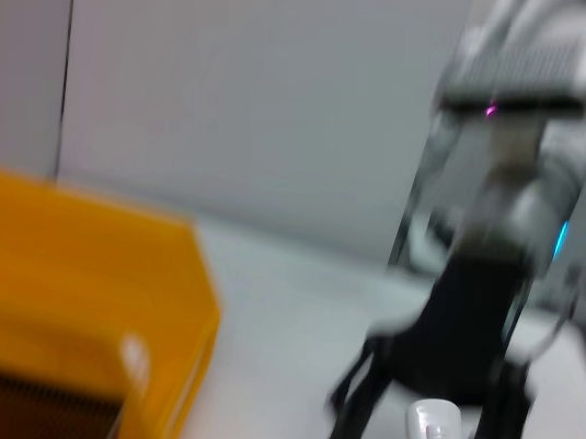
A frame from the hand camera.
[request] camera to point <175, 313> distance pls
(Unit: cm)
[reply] 46.2
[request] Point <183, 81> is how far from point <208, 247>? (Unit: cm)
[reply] 18.5
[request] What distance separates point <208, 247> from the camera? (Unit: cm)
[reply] 68.8
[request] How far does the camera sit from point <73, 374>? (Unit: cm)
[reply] 34.1
